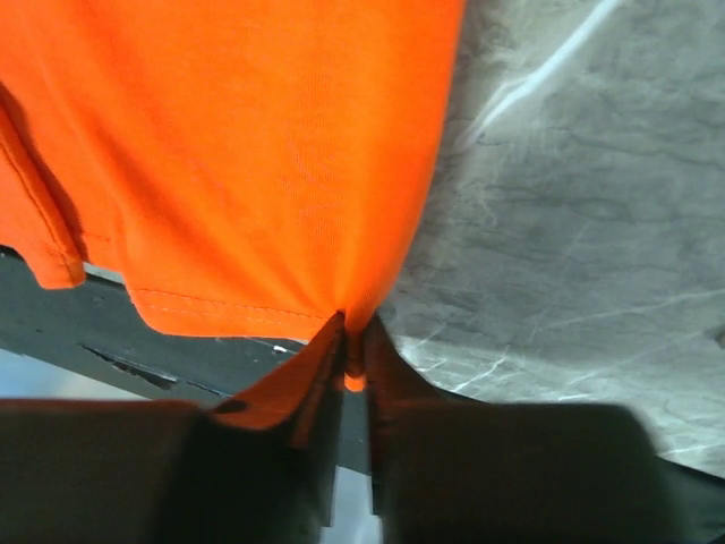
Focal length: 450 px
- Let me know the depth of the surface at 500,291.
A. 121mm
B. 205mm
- A. 121mm
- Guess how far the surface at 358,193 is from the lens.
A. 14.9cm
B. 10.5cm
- B. 10.5cm
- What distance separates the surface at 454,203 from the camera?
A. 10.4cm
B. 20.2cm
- A. 10.4cm
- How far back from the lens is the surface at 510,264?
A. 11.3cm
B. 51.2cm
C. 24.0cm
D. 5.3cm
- A. 11.3cm
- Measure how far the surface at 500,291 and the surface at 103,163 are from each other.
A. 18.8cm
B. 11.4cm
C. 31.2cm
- B. 11.4cm
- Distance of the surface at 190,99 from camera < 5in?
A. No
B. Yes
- B. Yes
